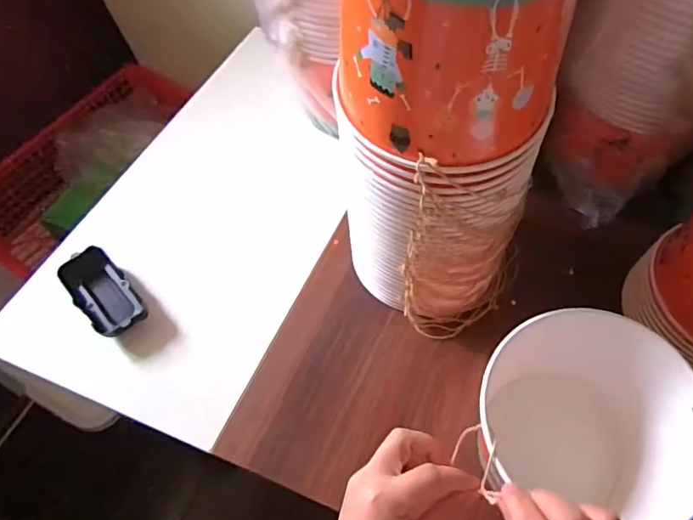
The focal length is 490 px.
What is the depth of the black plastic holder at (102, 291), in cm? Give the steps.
Edges: (76, 255), (127, 330)
True span ≈ 9.7 cm
Apparent span = √((127 − 76)² + (330 − 255)²) = 91 px
Distance = focal length × true span ÷ apparent span = 490 × 9.7 ÷ 91 = 52.2 cm
